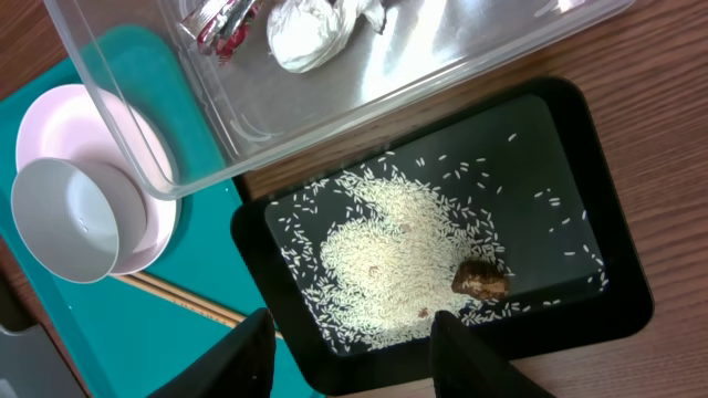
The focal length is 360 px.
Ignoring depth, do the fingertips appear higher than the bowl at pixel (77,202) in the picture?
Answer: no
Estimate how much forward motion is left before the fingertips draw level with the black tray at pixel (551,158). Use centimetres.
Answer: 17.8 cm
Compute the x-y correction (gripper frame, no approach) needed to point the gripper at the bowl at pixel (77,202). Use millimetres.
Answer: 289 mm left; 89 mm down
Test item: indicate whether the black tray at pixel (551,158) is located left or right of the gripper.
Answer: right
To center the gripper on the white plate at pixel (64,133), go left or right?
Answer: left
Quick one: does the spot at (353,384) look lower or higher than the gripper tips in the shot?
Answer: lower
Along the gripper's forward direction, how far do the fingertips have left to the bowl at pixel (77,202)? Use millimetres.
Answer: 264 mm
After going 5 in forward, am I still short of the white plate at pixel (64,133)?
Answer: yes
